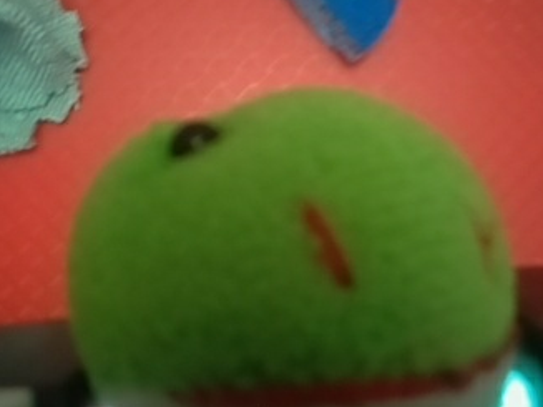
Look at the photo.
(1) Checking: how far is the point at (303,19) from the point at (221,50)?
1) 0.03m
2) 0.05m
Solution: 1
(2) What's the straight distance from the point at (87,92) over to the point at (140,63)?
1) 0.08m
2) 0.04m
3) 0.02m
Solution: 3
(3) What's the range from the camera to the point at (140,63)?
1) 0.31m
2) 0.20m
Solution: 2
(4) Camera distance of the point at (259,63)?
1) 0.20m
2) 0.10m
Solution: 1
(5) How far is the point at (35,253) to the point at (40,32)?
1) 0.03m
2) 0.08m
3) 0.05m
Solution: 2
